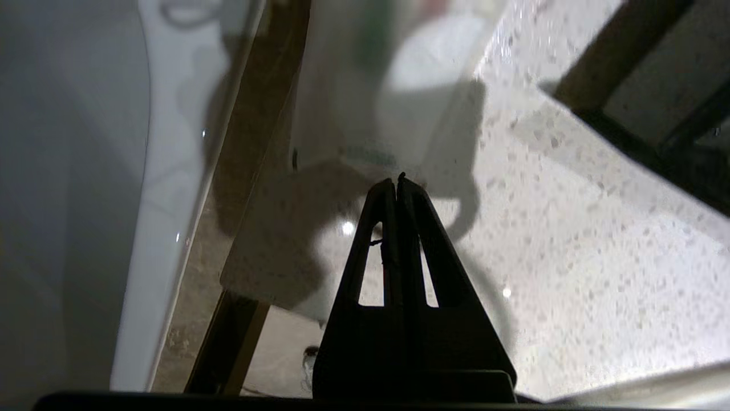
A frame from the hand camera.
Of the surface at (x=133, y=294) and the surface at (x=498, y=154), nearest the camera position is the surface at (x=498, y=154).
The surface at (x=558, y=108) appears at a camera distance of 15 cm.
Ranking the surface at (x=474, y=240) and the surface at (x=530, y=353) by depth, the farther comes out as the surface at (x=530, y=353).
